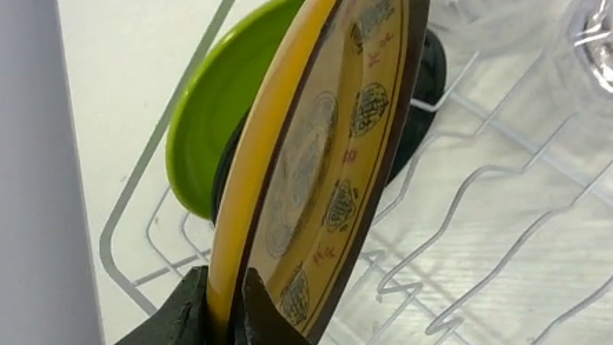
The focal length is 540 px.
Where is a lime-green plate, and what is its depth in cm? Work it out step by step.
Position in the image: (218, 95)
Endpoints: (178, 196), (262, 5)
Apparent span = sqrt((262 - 178)^2 + (196 - 5)^2) = 209 px
Actual span: about 10.2 cm
Depth = focal length * actual span / apparent span = 540 * 10.2 / 209 = 26.4 cm
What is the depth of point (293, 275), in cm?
20.4
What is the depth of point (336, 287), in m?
0.22
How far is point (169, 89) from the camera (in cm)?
42.5
